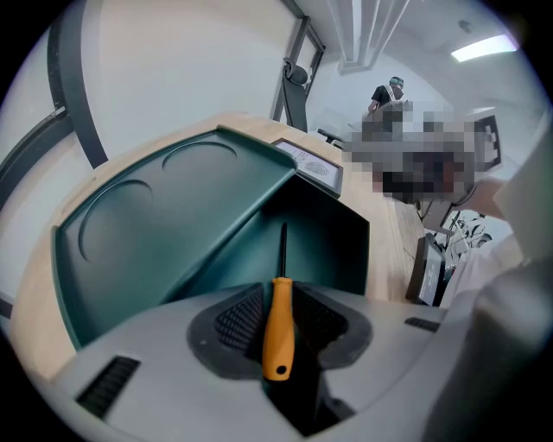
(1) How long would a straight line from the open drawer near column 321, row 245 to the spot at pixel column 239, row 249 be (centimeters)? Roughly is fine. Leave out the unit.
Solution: 11
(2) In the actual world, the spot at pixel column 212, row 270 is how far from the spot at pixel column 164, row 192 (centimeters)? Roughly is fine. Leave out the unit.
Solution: 9
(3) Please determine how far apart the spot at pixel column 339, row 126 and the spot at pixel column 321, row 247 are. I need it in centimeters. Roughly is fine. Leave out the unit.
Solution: 293
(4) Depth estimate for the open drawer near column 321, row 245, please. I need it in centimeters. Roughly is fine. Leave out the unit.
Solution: 17
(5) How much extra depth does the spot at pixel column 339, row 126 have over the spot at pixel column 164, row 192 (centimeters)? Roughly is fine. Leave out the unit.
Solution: 200
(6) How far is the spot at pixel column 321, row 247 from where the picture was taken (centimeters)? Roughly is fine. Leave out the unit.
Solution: 17
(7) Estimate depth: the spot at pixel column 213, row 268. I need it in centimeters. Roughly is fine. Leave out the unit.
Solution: 12
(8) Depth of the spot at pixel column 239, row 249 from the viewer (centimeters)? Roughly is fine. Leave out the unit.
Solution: 14
